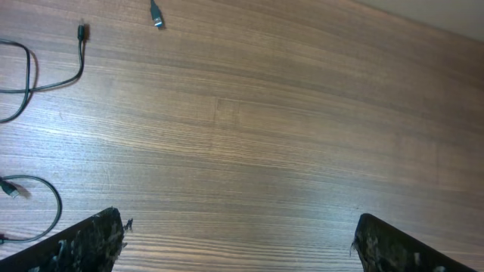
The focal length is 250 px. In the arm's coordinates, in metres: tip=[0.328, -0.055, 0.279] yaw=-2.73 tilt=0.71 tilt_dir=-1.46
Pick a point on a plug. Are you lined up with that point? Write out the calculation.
Plug: pixel (155, 10)
Spot straight below the gripper: (193, 198)
Offset right in the image ≈ -0.080 m
Offset up in the image ≈ 0.302 m
Image right, in the arm's axes = (cos(yaw), sin(yaw)) = (cos(-2.73), sin(-2.73)) = (-0.916, -0.400)
Image up, in the arm's axes = (-sin(yaw), cos(yaw)) = (0.400, -0.916)
Move = offset right × image right + offset up × image up = -0.080 × (-0.916, -0.400) + 0.302 × (0.400, -0.916) = (0.194, -0.245) m
Target = tip + move = (0.328, -0.055) + (0.194, -0.245) = (0.522, -0.300) m
Distance to move = √(0.194² + (-0.245)²) = 0.313 m
Lined up (within 0.02 m)? 0.313 ≥ 0.02, so no
